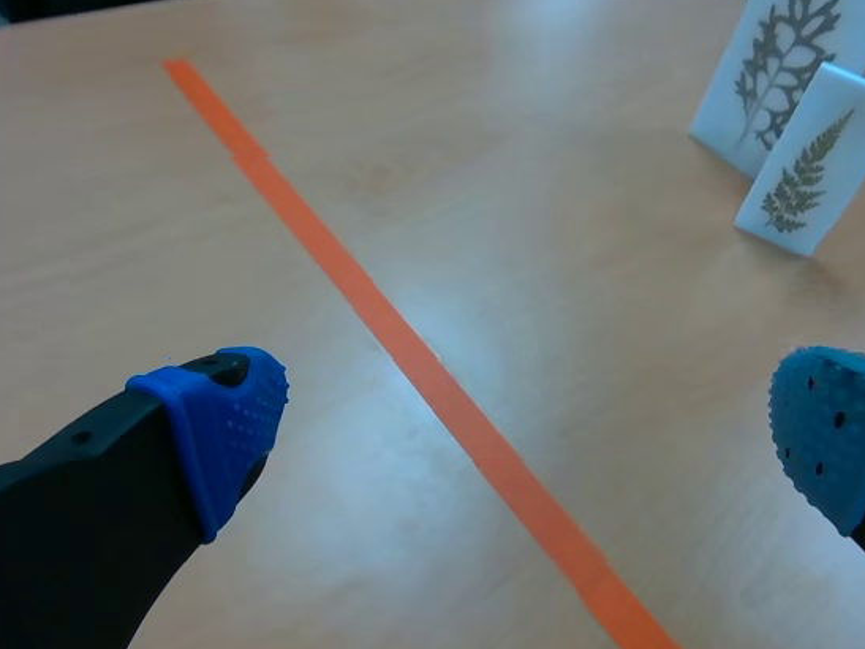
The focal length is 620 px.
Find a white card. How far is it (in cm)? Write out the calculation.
Pixel: (848, 119)
Endpoints: (781, 137), (862, 184)
Apparent size = √((862 − 781)² + (184 − 137)²) = 94 px
True size ≈ 5.6 cm
Distance = focal length × true size / apparent size = 620 × 5.6 / 94 = 36.9 cm
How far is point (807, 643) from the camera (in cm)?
25.7
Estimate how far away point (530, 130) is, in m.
0.465
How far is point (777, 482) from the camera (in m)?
0.305
